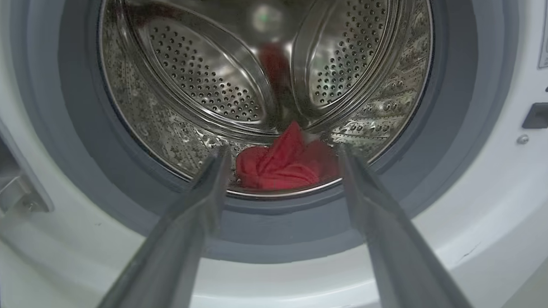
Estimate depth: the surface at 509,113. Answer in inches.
7.6 inches.

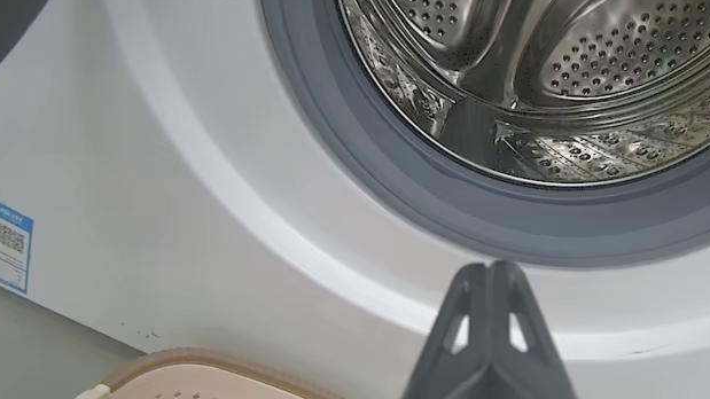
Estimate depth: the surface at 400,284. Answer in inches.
16.8 inches.

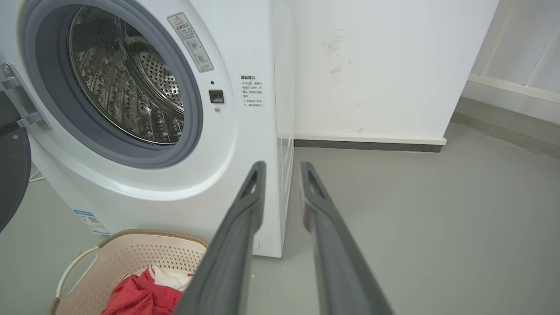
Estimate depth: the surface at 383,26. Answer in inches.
29.1 inches.

